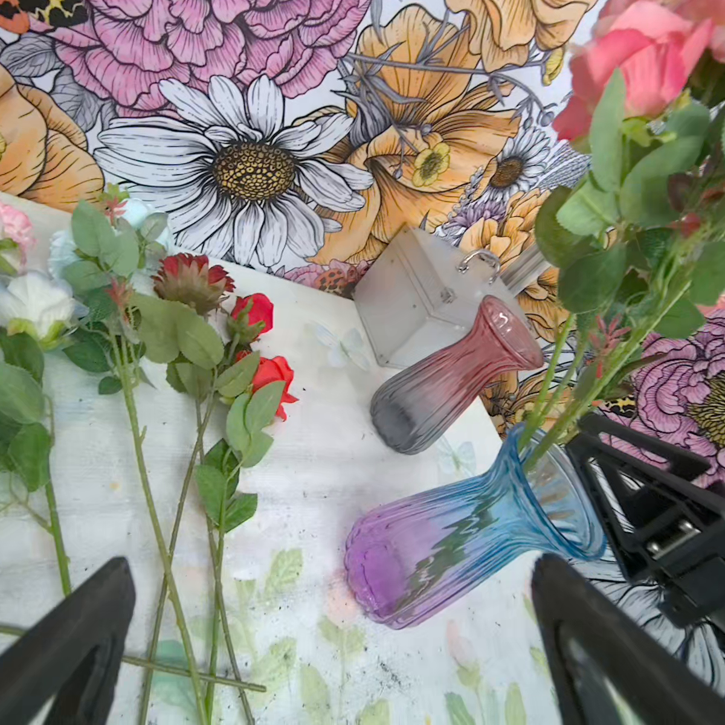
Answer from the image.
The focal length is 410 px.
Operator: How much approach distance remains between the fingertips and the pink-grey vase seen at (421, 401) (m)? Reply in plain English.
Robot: The approach-axis offset between the TCP and the pink-grey vase seen at (421, 401) is 0.384 m.
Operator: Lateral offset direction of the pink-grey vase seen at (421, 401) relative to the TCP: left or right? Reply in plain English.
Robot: Measured against the claw, the pink-grey vase seen at (421, 401) lies right.
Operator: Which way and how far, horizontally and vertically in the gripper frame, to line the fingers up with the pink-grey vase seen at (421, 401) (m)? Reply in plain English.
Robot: To center the pink-grey vase seen at (421, 401) on the tool axis, the gripper moves 0.108 m right and 0.206 m down.
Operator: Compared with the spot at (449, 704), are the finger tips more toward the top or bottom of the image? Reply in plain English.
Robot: The finger tips are nearer the top of the image than the spot at (449, 704).
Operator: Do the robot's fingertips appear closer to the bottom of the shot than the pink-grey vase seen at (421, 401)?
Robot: Yes.
